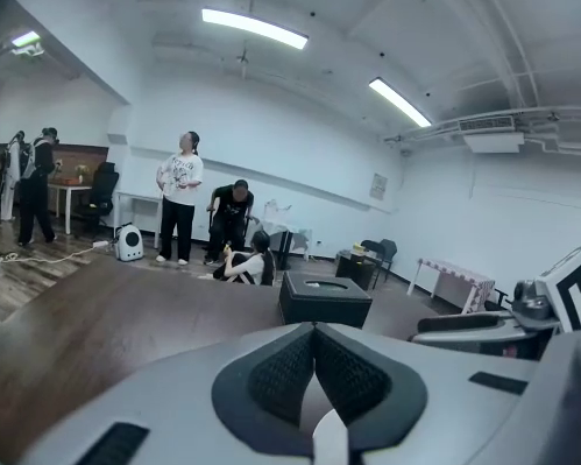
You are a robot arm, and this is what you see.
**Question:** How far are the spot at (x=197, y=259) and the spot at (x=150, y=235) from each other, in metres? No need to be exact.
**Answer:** 1.35 m

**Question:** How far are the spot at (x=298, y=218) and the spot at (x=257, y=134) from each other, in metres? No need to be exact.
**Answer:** 1.86 m

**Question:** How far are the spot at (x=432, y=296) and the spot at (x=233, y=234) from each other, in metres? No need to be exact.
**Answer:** 3.94 m

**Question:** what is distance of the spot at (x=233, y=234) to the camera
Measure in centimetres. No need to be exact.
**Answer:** 260 cm

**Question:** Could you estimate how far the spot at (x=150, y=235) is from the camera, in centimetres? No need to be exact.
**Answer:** 295 cm

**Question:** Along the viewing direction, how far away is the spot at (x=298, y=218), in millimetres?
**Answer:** 3736 mm

